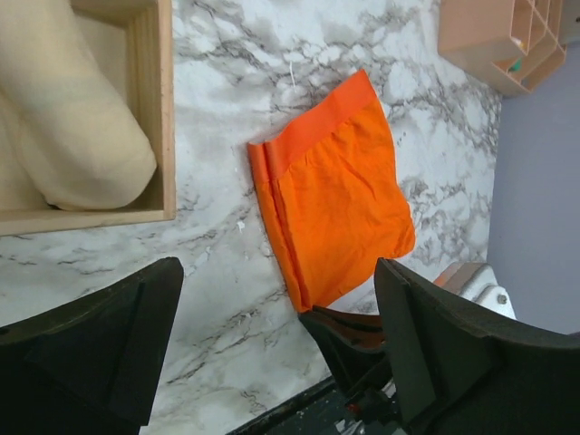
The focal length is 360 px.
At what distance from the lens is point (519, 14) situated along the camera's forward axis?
47.2cm

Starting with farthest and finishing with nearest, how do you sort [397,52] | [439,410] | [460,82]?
1. [460,82]
2. [397,52]
3. [439,410]

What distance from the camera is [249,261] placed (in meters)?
0.29

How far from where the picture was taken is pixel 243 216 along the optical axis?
0.930 ft

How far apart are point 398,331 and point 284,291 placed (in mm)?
216

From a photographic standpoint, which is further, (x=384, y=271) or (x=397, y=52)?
(x=397, y=52)

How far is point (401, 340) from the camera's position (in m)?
0.11

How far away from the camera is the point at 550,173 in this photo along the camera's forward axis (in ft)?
2.19

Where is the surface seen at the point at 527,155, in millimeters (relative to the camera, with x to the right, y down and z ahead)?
(461, -130, 690)

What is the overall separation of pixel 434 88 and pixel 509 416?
504 millimetres

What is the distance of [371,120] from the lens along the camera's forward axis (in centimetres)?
35.3

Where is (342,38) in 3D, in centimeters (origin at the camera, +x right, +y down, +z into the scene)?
(4.7, -17.7, 34.2)

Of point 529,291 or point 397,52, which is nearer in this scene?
point 397,52

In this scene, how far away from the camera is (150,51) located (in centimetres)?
18.1

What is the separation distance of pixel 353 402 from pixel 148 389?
206 mm

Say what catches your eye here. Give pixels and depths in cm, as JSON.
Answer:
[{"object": "underwear", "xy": [340, 195], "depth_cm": 34.1}]

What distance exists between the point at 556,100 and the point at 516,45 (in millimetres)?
296

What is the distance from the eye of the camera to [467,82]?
56.4cm
